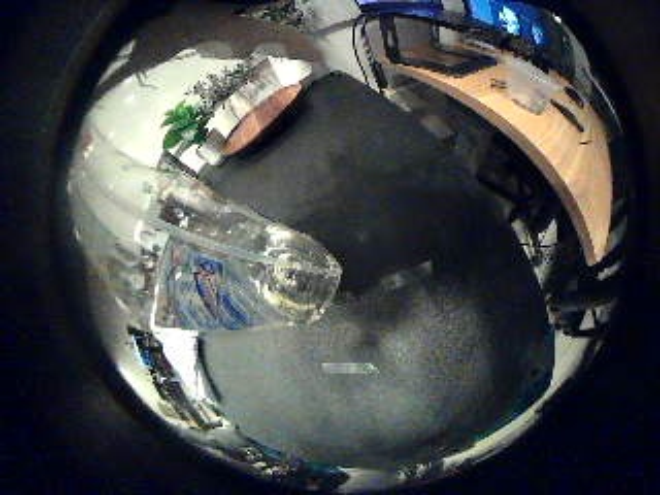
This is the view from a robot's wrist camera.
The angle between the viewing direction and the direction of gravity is 29 degrees.
